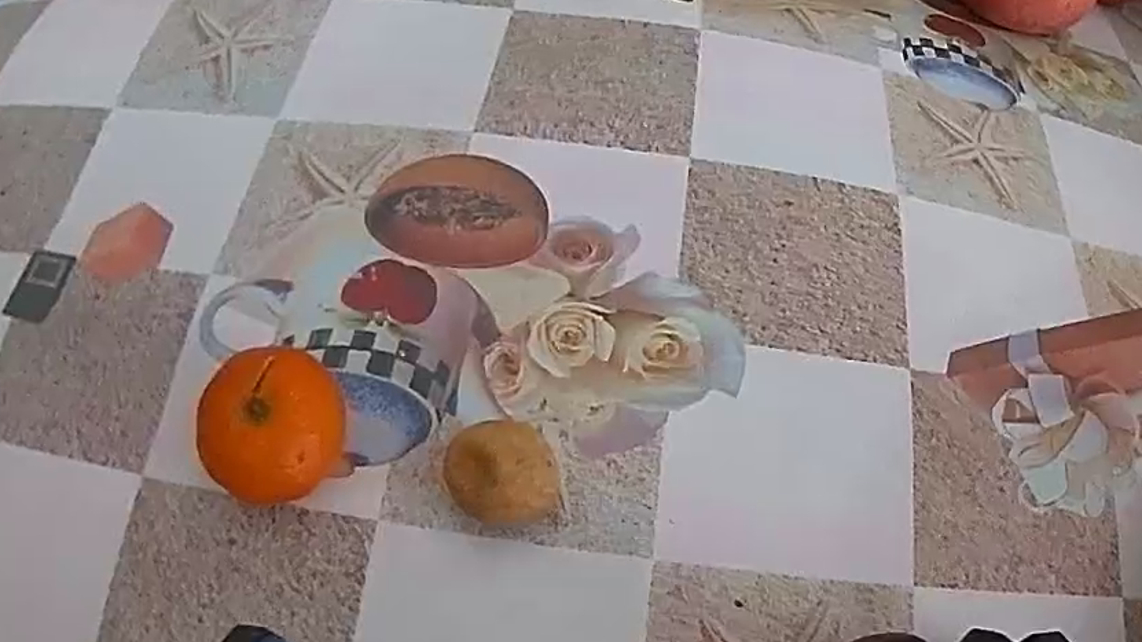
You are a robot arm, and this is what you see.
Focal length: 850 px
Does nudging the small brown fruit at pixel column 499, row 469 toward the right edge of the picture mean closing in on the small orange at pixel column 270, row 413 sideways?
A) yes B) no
B
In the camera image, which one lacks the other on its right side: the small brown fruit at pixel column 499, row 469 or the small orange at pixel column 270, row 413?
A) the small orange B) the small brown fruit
B
